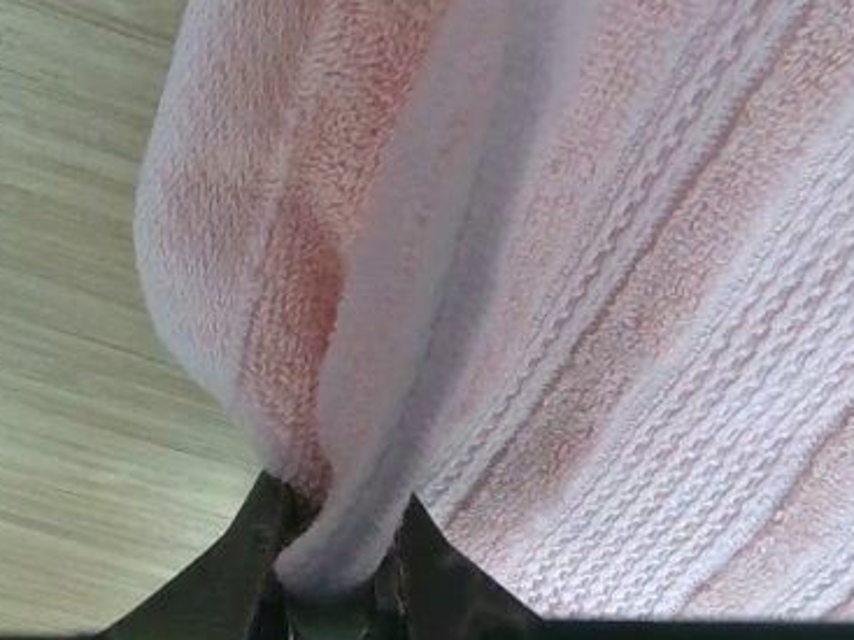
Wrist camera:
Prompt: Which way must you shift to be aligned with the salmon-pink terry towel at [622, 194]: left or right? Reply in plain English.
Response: From what I can see, right.

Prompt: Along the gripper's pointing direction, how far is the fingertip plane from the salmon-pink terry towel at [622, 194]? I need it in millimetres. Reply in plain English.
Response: It's 13 mm.

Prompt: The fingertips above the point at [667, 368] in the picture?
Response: No.

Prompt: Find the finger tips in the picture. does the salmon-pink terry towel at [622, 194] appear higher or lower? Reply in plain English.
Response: In the picture, the salmon-pink terry towel at [622, 194] appears higher than the finger tips.

